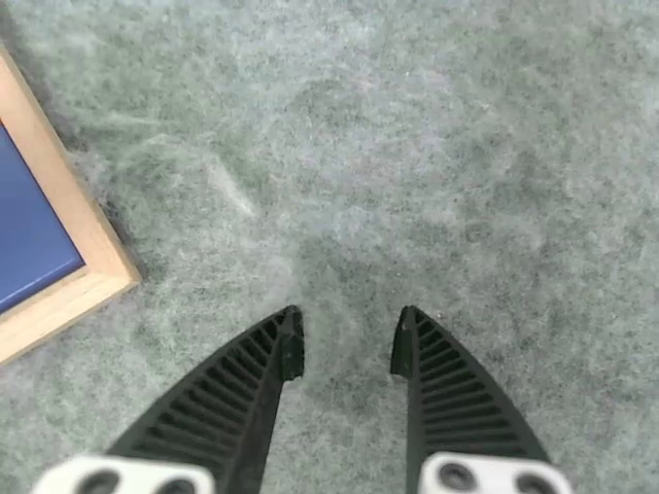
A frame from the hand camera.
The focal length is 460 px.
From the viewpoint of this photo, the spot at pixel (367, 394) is 15.0 cm away.
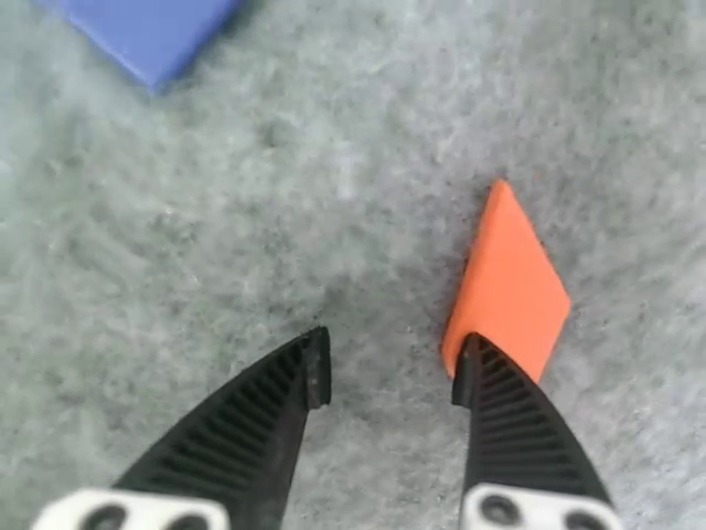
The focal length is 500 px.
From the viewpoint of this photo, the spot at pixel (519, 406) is 10.0 cm away.
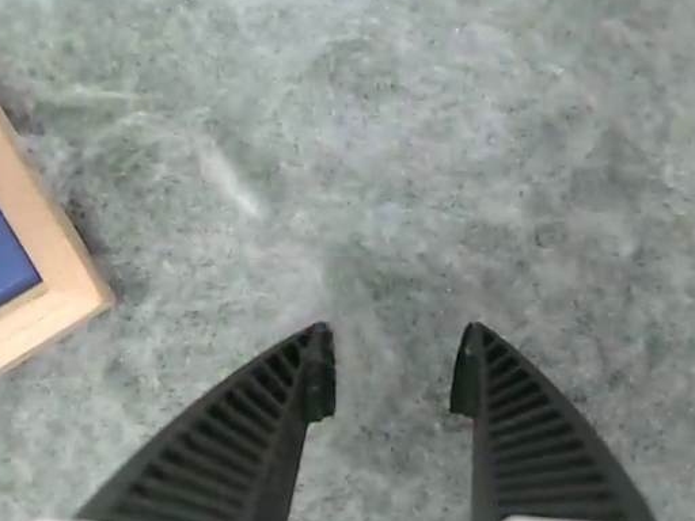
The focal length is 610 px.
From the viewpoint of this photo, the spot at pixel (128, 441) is 15.4 cm away.
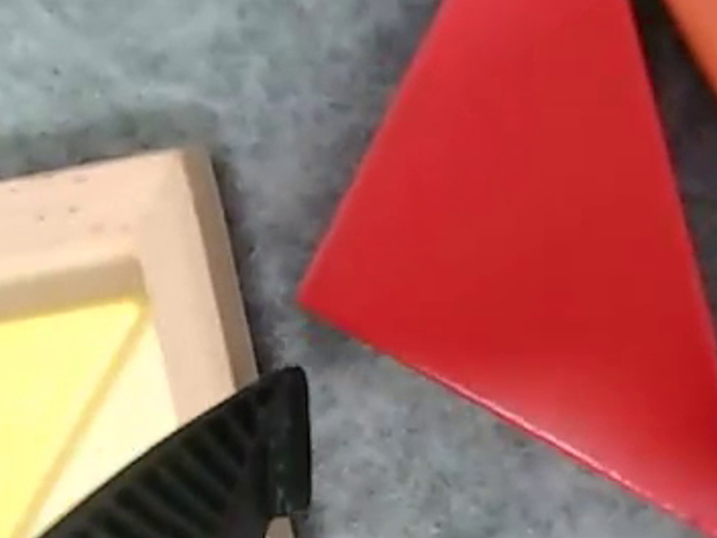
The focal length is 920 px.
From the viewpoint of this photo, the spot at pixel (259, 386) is 11.9 cm away.
